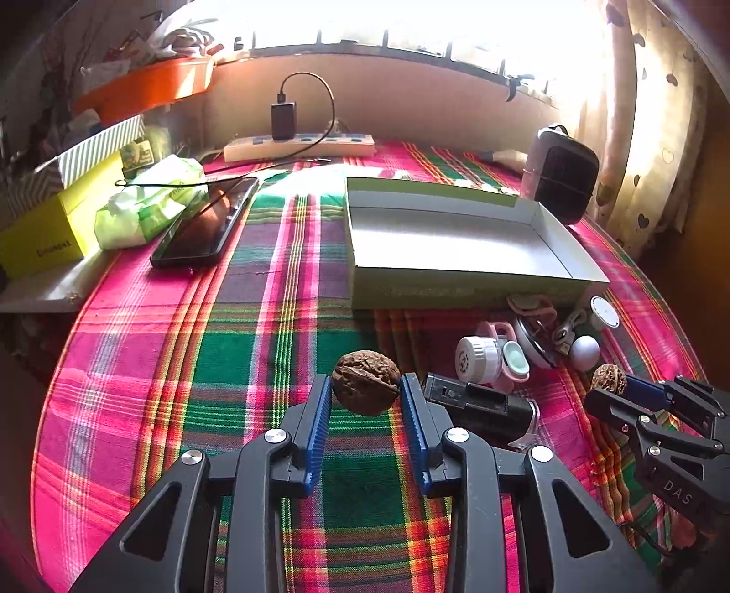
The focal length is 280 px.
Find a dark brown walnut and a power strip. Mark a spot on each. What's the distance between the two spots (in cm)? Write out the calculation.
Dark brown walnut: at (365, 381), depth ≈ 11.1 cm
Power strip: at (299, 146), depth ≈ 38.8 cm
Offset in the image plane ≈ 30.9 cm
Depth offset = 38.8 - 11.1 = 27.7 cm
Distance = sqrt(offset in the image plane^2 + depth offset^2) = sqrt(30.9^2 + 27.7^2) = 41.5 cm
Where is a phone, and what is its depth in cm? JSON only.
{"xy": [205, 224], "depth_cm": 23.4}
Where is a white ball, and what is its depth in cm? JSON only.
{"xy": [585, 351], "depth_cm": 15.5}
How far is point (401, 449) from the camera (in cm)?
12.7
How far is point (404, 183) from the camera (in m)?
0.263
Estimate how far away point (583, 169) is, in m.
0.263
